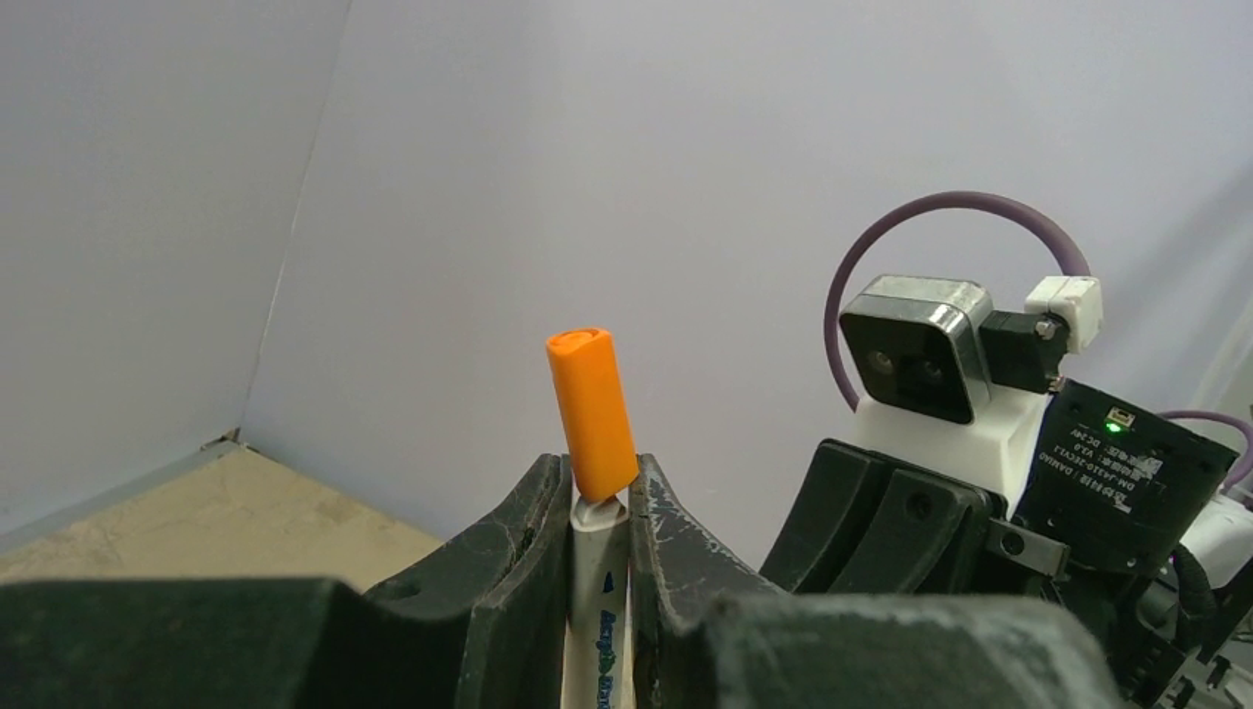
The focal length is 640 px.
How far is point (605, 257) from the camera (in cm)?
70.0
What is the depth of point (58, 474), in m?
0.577
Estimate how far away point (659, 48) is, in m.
0.657
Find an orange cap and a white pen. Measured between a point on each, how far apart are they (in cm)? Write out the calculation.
Orange cap: pixel (590, 412), depth ≈ 11.5 cm
White pen: pixel (600, 591), depth ≈ 12.0 cm
Gap across the image ≈ 3.4 cm
Depth gap = 12.0 - 11.5 = 0.5 cm
Distance = sqrt(gap across the image^2 + depth gap^2) = sqrt(3.4^2 + 0.5^2) = 3.4 cm
